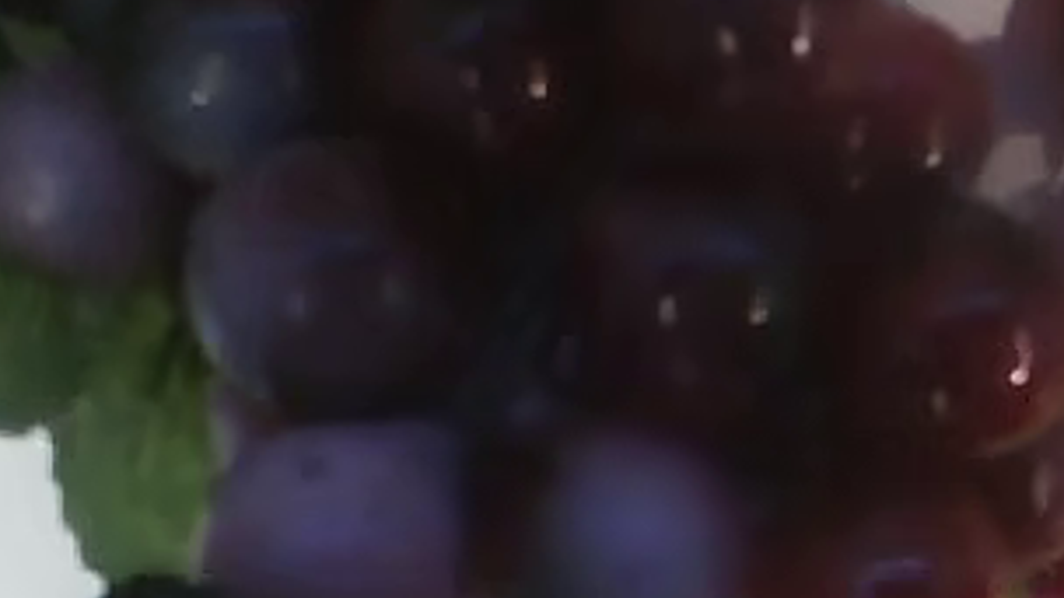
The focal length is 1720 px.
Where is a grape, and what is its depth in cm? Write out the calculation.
Location: (337, 522)
Edge pixels: (204, 568), (463, 568)
Size in the image = 463 - 204 = 259 px
Real size ≈ 1.6 cm
Distance from the camera = focal length × real size / size in the image = 1720 × 1.6 / 259 = 10.6 cm
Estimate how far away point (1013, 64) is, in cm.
19.2
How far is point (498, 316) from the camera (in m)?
0.115
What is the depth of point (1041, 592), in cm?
16.6
